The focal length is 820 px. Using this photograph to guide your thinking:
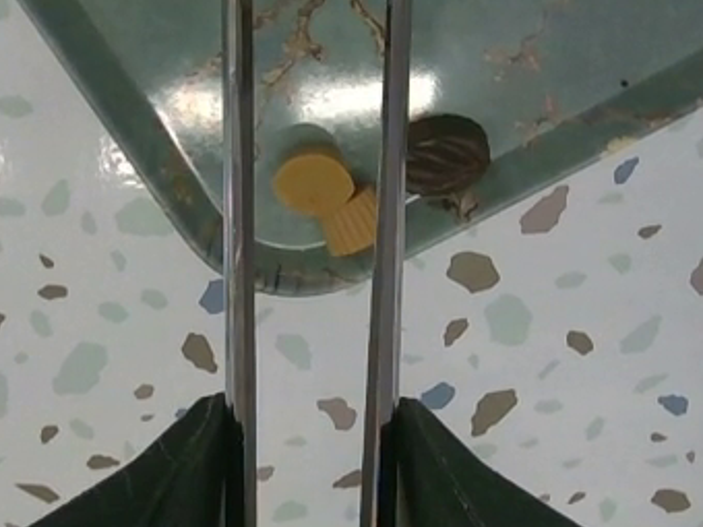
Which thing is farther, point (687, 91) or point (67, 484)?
point (67, 484)

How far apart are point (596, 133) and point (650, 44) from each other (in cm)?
3.3

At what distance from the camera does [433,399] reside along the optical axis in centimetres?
33.6

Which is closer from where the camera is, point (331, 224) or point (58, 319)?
point (331, 224)

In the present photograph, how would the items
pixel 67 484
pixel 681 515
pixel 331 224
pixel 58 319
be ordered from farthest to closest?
pixel 681 515, pixel 67 484, pixel 58 319, pixel 331 224

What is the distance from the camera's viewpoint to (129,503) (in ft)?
0.301

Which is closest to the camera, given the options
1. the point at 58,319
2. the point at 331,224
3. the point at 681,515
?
the point at 331,224

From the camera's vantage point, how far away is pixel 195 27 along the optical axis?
0.257m

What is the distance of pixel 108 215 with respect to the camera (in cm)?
28.5

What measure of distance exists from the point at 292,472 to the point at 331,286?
10.0cm

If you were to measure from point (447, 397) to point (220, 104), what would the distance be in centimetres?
15.1

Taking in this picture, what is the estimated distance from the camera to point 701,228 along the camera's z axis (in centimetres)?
31.7

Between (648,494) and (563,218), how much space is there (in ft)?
0.498

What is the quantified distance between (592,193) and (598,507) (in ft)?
0.513

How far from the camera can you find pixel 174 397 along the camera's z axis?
320 millimetres

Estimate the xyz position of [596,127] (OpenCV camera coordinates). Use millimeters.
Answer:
(83, -46, 282)

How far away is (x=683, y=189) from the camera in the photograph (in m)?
0.308

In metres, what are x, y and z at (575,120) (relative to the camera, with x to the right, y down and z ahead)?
(0.076, -0.048, 0.285)

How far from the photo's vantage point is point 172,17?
0.835 ft

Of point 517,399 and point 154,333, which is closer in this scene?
point 154,333

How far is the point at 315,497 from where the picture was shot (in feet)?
1.147

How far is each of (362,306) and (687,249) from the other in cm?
12.8

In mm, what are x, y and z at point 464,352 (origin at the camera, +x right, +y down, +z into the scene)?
(45, 36, 327)
